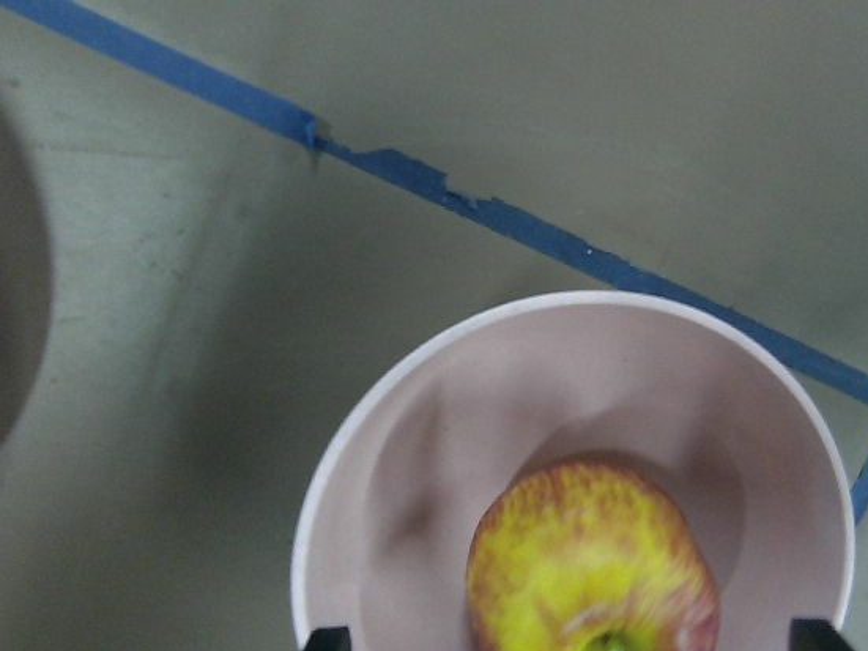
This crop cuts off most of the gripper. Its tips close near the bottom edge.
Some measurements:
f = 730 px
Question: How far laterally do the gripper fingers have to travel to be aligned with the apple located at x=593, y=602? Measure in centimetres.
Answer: Right: 1.0 centimetres

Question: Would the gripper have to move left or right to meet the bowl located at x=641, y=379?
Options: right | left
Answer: right

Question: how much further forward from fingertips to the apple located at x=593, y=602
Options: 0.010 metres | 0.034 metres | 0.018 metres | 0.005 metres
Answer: 0.034 metres

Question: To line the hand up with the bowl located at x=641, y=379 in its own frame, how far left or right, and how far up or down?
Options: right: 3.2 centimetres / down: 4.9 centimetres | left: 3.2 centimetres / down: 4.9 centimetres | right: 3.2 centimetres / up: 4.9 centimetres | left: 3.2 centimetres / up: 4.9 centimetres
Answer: right: 3.2 centimetres / up: 4.9 centimetres

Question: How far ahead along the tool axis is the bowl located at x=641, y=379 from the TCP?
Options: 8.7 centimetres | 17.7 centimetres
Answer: 8.7 centimetres

